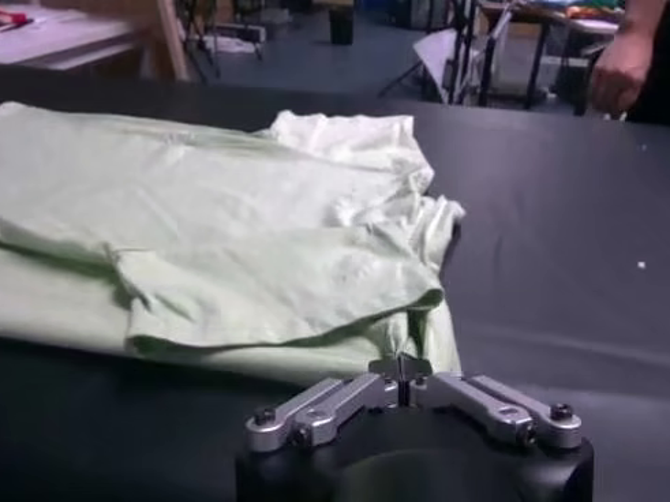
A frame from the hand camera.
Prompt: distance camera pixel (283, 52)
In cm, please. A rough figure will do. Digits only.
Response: 459

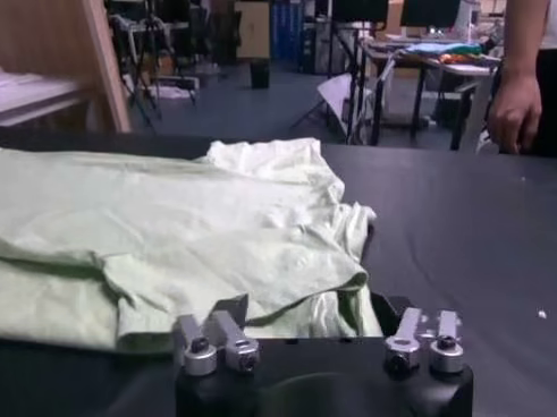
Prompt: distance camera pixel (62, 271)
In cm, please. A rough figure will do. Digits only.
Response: 30

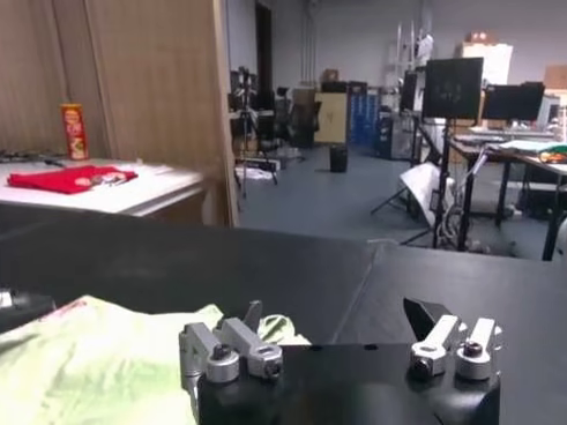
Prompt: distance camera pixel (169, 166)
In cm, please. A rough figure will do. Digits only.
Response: 136

